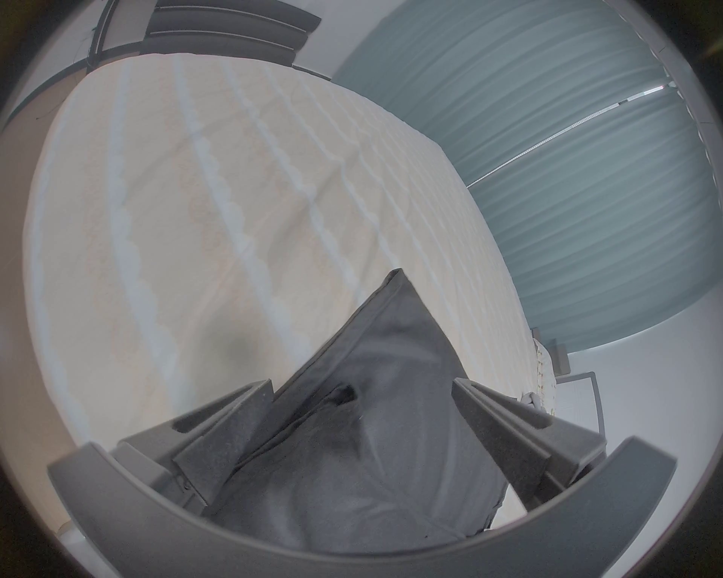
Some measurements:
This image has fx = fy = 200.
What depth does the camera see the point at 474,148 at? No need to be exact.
1.10 meters
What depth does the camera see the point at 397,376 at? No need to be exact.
0.17 meters
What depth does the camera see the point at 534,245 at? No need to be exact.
1.13 meters
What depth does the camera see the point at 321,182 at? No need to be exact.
0.20 meters
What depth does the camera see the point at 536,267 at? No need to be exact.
1.18 meters
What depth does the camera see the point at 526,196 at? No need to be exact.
1.04 meters
